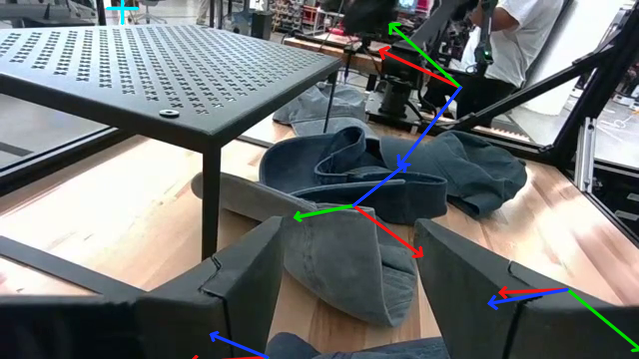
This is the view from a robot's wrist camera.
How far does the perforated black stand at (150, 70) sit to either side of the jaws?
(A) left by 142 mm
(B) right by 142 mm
(A) left by 142 mm
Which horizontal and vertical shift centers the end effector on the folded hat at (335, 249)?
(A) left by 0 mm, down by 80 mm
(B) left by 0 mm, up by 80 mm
(A) left by 0 mm, down by 80 mm
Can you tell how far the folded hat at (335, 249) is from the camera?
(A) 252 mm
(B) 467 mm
(A) 252 mm
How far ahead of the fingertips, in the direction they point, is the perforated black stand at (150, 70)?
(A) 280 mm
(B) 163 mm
(B) 163 mm
